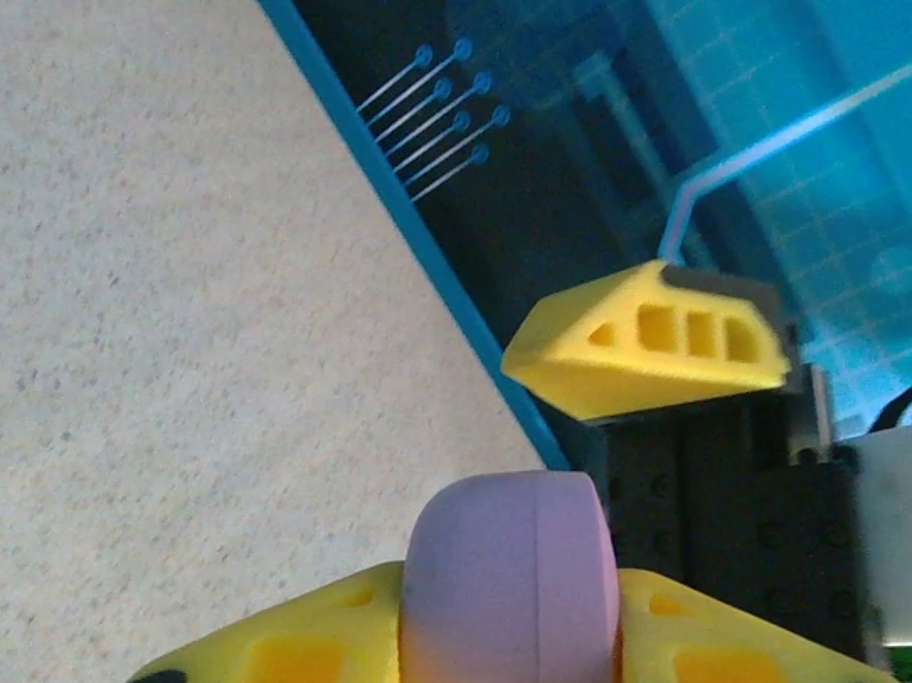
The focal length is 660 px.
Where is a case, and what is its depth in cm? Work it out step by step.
Pixel: (507, 623)
Endpoints: (404, 621), (616, 621)
Apparent span = 616 - 404 = 212 px
True span ≈ 2.4 cm
Distance from the camera = focal length × true span / apparent span = 660 × 2.4 / 212 = 7.5 cm
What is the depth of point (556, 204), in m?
0.663
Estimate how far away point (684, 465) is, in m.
0.184
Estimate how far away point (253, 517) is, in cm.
39.3
